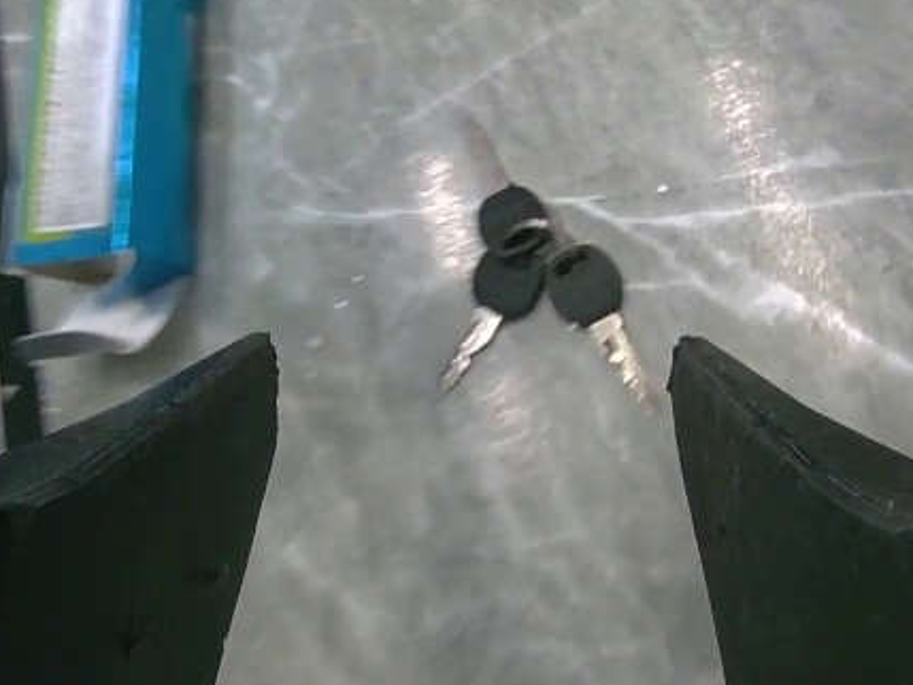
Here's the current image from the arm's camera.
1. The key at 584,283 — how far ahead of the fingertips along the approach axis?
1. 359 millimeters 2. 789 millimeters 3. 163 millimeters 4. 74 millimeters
4
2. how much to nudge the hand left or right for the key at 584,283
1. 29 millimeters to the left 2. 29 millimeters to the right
2
